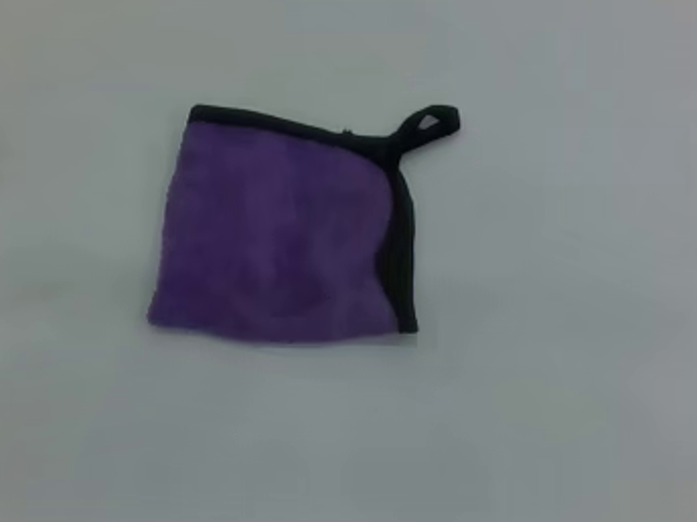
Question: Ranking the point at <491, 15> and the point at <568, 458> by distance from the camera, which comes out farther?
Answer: the point at <491, 15>

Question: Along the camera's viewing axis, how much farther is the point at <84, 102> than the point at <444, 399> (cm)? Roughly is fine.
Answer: roughly 8cm

